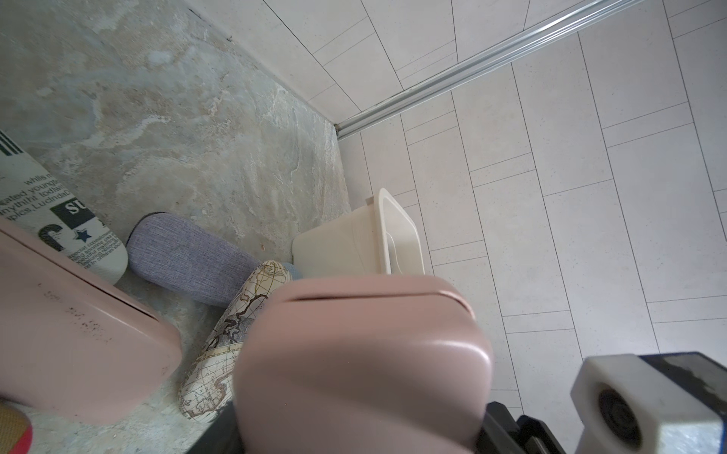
Estimate how far from the lens point (530, 126) is. Answer: 21.4 inches
the depth at point (570, 20)? Answer: 19.7 inches
Find out if point (70, 314) is farther than 4.3 inches from the camera Answer: Yes
which one closer to camera, point (442, 353) or point (528, 361)? Answer: Point (442, 353)
